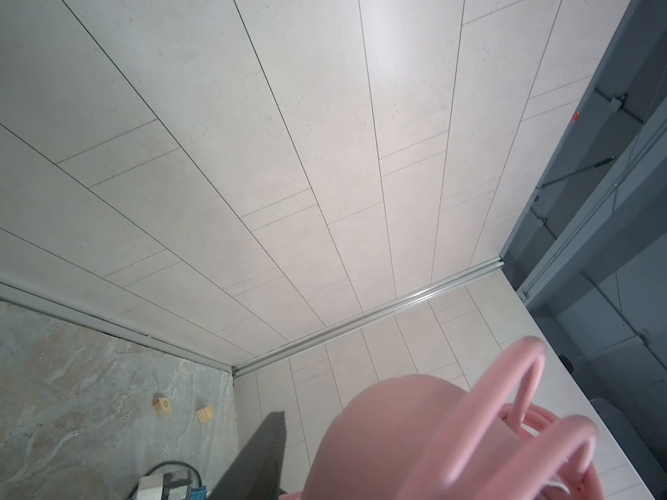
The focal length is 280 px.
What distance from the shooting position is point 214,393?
30.24 inches

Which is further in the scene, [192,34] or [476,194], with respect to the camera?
[476,194]

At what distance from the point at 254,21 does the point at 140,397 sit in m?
0.623

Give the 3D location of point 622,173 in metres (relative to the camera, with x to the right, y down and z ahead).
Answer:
(1.986, -0.488, 1.865)

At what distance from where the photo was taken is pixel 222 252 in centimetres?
53.2

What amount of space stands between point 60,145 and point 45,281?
0.250m

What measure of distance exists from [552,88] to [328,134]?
0.369m

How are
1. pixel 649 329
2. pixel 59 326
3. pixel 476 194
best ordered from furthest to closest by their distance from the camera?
pixel 649 329 > pixel 476 194 > pixel 59 326

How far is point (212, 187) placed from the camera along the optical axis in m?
0.425

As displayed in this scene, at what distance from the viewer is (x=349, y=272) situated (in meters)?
0.711

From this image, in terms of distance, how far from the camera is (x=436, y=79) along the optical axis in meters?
0.390

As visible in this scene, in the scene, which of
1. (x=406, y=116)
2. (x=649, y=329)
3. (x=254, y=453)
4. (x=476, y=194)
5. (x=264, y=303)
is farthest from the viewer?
(x=649, y=329)

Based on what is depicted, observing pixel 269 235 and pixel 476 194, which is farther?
pixel 476 194

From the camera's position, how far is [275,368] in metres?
0.931

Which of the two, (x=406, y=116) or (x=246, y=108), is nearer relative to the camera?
(x=246, y=108)

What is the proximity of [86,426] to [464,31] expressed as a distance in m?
0.753

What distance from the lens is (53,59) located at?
0.279 metres

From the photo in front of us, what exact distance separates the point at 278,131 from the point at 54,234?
1.116ft

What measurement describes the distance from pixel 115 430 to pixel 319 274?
0.455 metres

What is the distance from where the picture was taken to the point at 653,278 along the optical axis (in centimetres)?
223.7

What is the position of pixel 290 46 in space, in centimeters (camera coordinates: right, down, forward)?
(-4.6, -20.8, 32.1)

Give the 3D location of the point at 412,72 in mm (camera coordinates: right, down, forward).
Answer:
(104, -217, 376)

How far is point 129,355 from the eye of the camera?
1.850 ft
